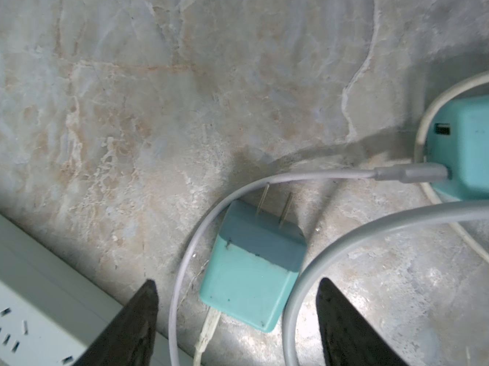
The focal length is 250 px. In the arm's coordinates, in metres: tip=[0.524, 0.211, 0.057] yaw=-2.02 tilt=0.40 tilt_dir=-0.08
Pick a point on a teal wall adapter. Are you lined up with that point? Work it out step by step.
Teal wall adapter: pixel (258, 251)
Going straight down, the gripper lands at: (241, 259)
Offset right in the image ≈ 0.008 m
Offset up in the image ≈ 0.004 m
Image right, in the arm's axes = (cos(yaw), sin(yaw)) = (cos(-2.02), sin(-2.02)) = (-0.434, -0.901)
Image up, in the arm's axes = (-sin(yaw), cos(yaw)) = (0.901, -0.434)
Move = offset right · image right + offset up · image up = 0.008 · (-0.434, -0.901) + 0.004 · (0.901, -0.434) = (0.000, -0.009) m
New position = tip + move = (0.524, 0.211) + (0.000, -0.009) = (0.524, 0.202) m
Length of the move = √(0.000² + (-0.009)²) = 0.009 m
Lined up (within 0.02 m)? 0.009 < 0.02, so yes
